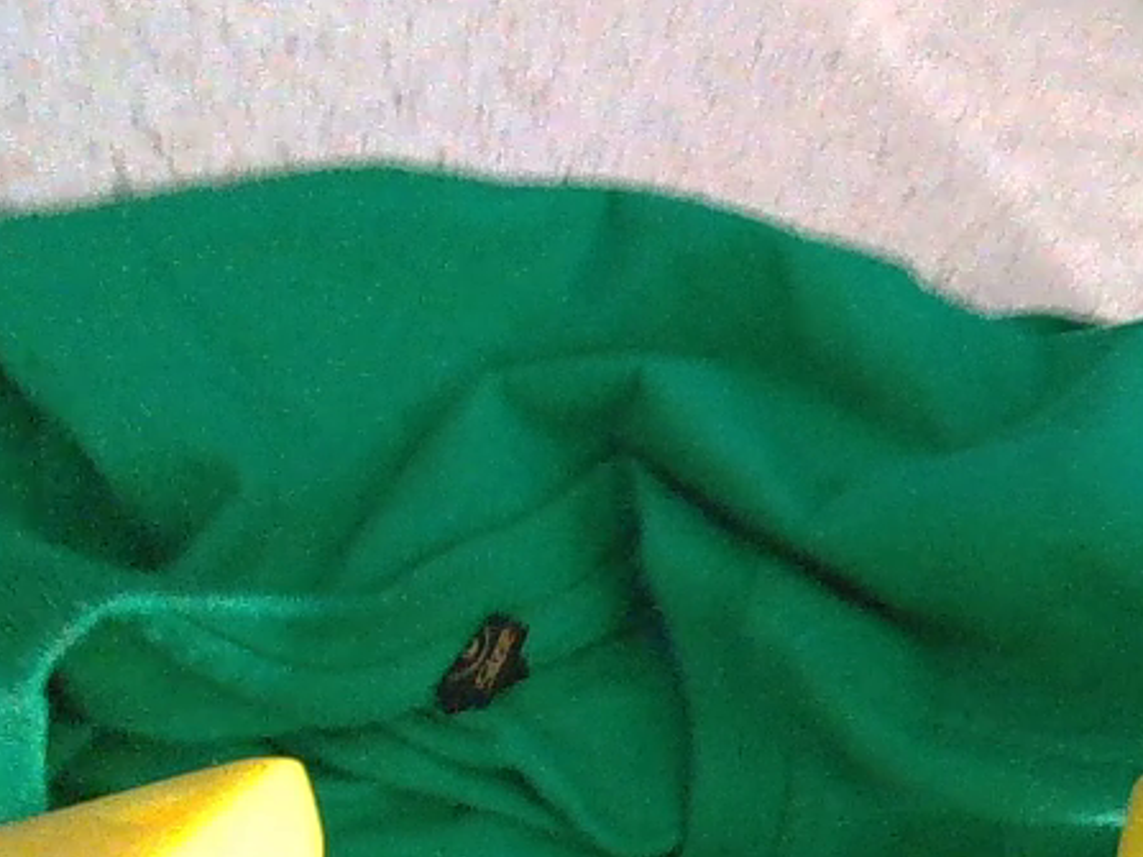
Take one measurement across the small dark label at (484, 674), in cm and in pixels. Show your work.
Real size ≈ 1.8 cm
Endpoints: (457, 713), (522, 624)
Apparent size = sqrt((522 - 457)^2 + (713 - 624)^2) = 110 px
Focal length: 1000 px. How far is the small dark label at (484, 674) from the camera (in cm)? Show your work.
Distance from the camera = focal length * real size / apparent size = 1000 * 1.8 / 110 = 16.4 cm
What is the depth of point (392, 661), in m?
0.161
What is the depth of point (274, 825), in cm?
8.6
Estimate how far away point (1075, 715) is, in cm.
16.2
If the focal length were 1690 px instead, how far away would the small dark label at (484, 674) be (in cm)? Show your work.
Distance from the camera = focal length * real size / apparent size = 1690 * 1.8 / 110 = 27.7 cm
